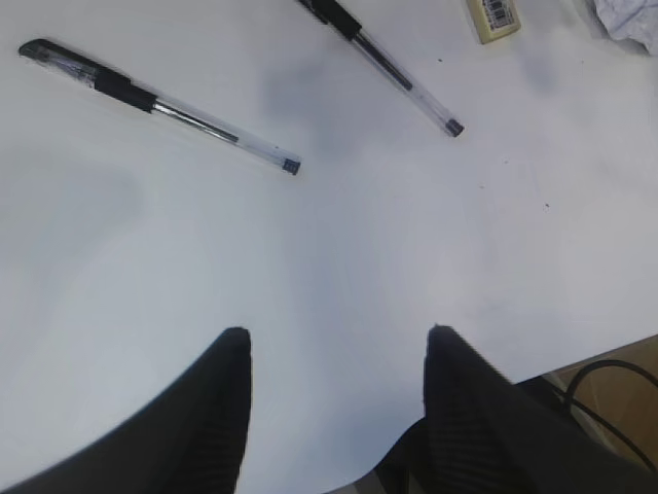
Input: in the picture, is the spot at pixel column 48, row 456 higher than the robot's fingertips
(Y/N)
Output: N.
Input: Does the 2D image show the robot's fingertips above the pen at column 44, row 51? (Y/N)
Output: N.
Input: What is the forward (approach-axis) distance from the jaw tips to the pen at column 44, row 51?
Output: 0.169 m.
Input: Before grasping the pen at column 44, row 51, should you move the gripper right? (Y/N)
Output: N.
